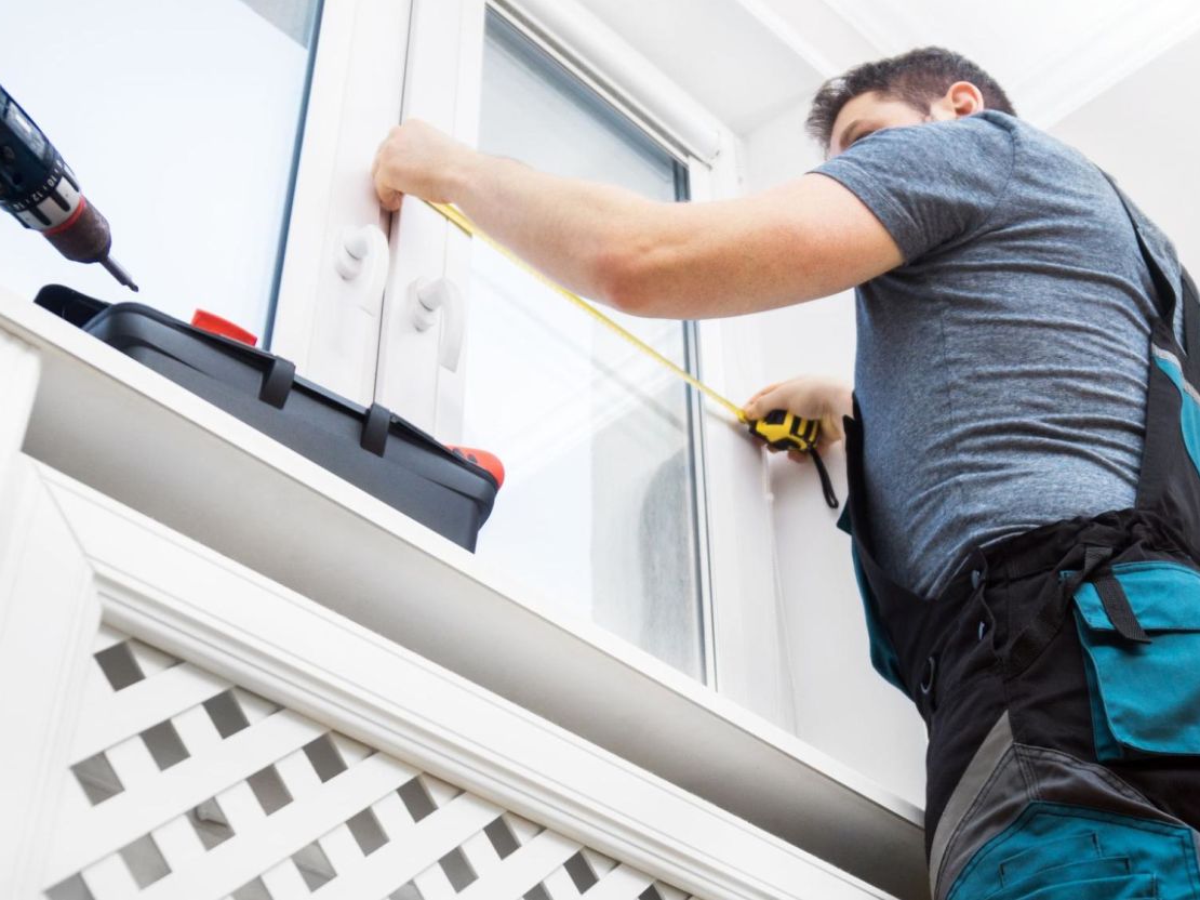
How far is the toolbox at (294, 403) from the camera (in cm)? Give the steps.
Edges: (60, 285), (485, 526)
Physical span ≈ 37.3 cm
Apparent span = sqrt((485 - 60)^2 + (526 - 285)^2) = 489 px
Focal length ≈ 1280 px
Depth = focal length * physical span / apparent span = 1280 * 37.3 / 489 = 97.6 cm
